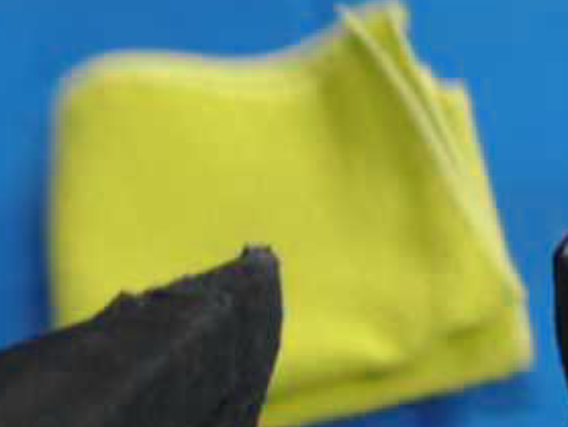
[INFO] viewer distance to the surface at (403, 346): 400 mm
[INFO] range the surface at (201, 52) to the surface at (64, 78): 55 mm
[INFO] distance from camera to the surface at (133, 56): 530 mm
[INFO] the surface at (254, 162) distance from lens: 459 mm
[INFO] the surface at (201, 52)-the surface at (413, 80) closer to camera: the surface at (413, 80)
